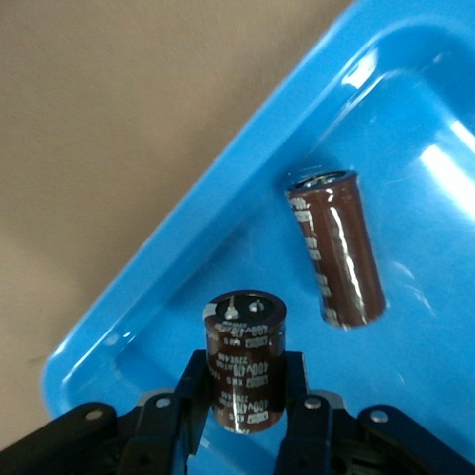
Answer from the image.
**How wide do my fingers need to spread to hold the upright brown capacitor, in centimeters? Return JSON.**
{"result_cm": 2.7}

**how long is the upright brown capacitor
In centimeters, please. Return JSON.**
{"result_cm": 5.1}

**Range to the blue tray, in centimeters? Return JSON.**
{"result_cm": 16.6}

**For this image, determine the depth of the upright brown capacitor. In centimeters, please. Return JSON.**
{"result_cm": 12.7}

